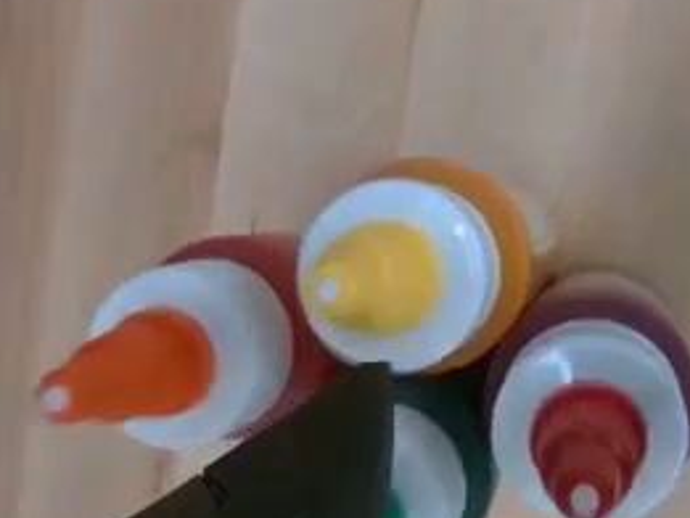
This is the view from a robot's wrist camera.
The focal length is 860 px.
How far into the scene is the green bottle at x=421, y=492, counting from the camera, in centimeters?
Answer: Roughly 12.1 cm.
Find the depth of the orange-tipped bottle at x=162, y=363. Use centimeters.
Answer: Roughly 12.1 cm.
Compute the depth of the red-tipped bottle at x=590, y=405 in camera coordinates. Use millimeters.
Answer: That's 108 mm.
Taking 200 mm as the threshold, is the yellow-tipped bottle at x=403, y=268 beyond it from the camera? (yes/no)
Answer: No
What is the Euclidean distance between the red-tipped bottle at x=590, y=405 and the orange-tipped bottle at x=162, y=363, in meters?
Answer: Estimated: 0.057 m.
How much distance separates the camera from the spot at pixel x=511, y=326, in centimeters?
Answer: 13.2 cm from the camera.
